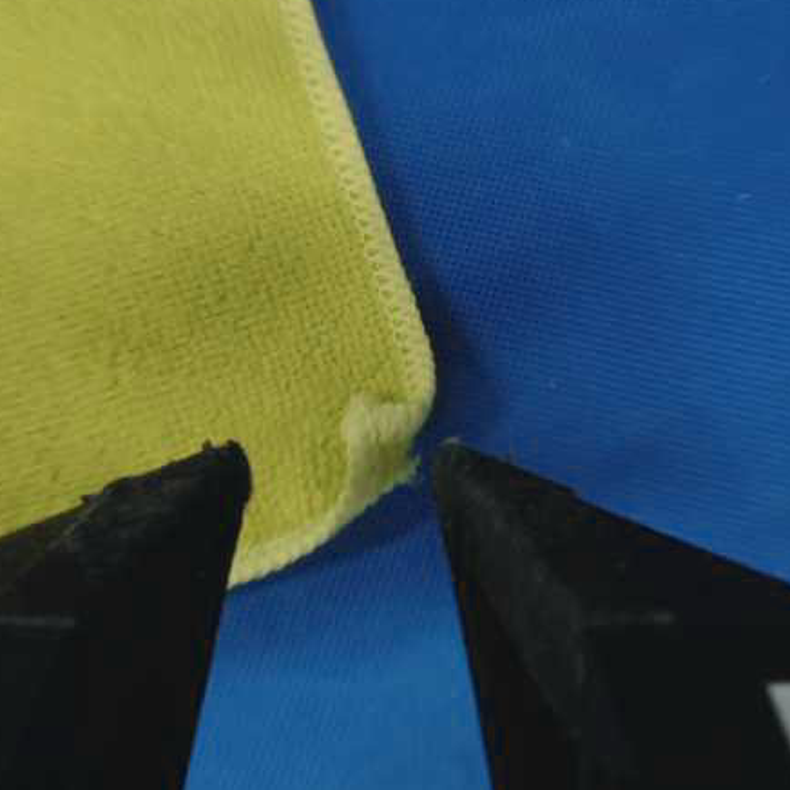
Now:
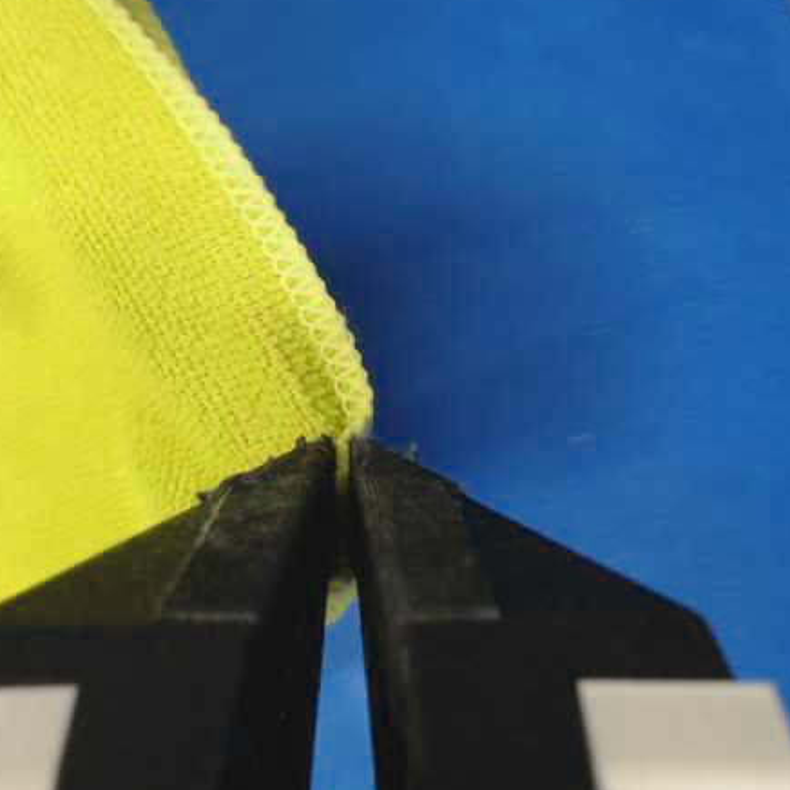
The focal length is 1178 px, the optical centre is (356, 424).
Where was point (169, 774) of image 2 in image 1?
on the gripper
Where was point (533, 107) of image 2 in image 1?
out of view
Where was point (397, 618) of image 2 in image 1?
on the gripper
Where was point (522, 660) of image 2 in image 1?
on the gripper
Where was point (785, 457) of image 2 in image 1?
out of view
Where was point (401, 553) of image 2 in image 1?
on the gripper
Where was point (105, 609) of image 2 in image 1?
on the gripper
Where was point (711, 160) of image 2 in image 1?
out of view
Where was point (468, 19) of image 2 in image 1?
out of view
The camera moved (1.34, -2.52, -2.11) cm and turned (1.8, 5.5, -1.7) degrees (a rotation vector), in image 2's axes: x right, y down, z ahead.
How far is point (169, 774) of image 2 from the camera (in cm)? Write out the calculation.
Match in image 1: it moves with the camera, so can't triangulate
Depth ~ 7.6 cm
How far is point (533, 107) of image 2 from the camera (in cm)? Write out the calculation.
Match in image 1: out of view, so can't triangulate
Depth ~ 27.6 cm
